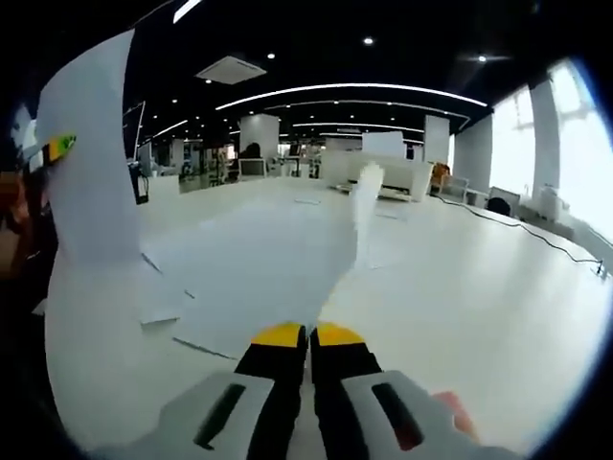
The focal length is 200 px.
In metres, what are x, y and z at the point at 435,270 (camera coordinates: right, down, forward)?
(0.154, 0.046, 0.204)

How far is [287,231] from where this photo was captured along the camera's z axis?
308 mm

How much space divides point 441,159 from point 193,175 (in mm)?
6685

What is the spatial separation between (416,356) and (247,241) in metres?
0.238

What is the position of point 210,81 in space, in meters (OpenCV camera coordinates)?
(-1.885, -2.933, 2.779)

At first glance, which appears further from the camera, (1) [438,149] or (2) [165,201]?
(1) [438,149]

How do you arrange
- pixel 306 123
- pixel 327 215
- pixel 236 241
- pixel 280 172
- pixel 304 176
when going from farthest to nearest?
1. pixel 306 123
2. pixel 304 176
3. pixel 280 172
4. pixel 327 215
5. pixel 236 241

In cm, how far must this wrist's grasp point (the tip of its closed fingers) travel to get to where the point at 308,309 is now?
2.5

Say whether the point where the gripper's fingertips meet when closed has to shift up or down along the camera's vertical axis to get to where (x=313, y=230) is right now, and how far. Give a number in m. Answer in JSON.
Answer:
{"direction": "up", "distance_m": 0.058}

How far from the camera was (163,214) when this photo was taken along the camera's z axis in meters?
0.383

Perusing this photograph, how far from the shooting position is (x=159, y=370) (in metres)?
0.076

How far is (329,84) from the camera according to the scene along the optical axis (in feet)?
10.926

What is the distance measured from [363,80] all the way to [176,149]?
497.7 centimetres

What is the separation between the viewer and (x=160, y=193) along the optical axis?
5.266ft

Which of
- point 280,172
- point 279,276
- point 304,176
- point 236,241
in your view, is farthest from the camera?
point 304,176

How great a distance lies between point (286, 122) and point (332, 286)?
6.040 m

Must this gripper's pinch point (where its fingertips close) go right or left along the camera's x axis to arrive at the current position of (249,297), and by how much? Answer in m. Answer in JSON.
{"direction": "left", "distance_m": 0.059}

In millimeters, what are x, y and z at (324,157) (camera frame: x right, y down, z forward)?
(67, -288, 740)

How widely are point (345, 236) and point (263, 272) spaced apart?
5.87 inches

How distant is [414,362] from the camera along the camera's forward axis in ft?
0.315

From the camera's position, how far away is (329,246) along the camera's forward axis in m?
0.264

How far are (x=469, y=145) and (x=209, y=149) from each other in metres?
6.779

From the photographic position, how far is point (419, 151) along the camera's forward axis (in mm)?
4890

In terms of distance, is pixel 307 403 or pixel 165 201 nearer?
pixel 307 403

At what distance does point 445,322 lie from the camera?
4.95 inches

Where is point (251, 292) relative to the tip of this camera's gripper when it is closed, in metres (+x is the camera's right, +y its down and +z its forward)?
(-0.059, -0.003, 0.038)

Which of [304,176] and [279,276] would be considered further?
[304,176]
